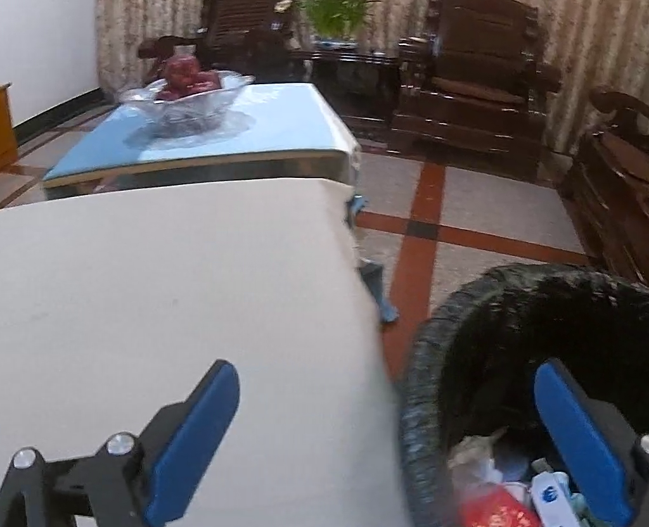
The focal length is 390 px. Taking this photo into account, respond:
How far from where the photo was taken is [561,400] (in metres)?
0.084

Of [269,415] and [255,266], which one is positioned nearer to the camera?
[269,415]

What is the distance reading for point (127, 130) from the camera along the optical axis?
2.435 ft

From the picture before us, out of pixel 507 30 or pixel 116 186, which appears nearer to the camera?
pixel 116 186

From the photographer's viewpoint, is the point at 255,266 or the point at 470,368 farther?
the point at 255,266

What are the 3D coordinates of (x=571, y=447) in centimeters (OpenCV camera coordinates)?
(6.0, 4.7, 7.5)

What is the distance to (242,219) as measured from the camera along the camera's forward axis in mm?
436

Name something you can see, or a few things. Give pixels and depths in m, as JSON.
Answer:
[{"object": "black plastic bag", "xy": [431, 353], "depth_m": 0.239}, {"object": "white cloth-covered table", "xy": [101, 322], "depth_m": 0.302}]

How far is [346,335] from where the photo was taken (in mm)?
298

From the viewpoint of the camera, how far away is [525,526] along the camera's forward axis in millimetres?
259

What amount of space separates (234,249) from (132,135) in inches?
20.18

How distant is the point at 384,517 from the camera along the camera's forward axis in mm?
182

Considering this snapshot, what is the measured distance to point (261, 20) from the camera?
7.569 ft

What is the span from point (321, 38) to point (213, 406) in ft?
7.544

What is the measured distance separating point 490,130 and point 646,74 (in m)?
1.543

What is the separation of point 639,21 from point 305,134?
107.08 inches

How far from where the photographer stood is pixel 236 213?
0.447 m

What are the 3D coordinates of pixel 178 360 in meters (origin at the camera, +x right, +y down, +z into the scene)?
(-0.112, 0.072, 0.274)
